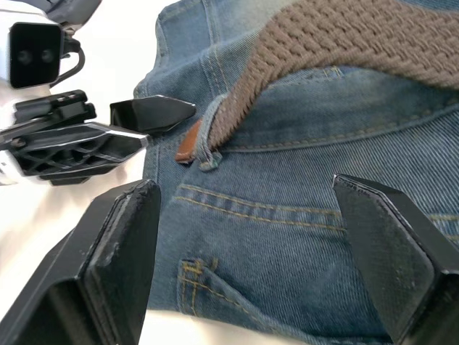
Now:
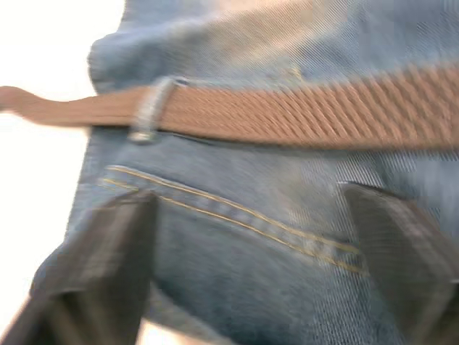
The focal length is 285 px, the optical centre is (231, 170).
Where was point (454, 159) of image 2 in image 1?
out of view
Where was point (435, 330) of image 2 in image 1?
on the gripper
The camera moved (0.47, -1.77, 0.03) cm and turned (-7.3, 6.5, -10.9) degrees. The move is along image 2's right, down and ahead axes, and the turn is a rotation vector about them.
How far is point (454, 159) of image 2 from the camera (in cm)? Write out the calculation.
Same point in image 1: out of view, so can't triangulate
Estimated depth ≈ 9.0 cm
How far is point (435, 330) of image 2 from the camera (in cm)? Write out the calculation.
Same point in image 1: it moves with the camera, so can't triangulate
Estimated depth ≈ 6.1 cm
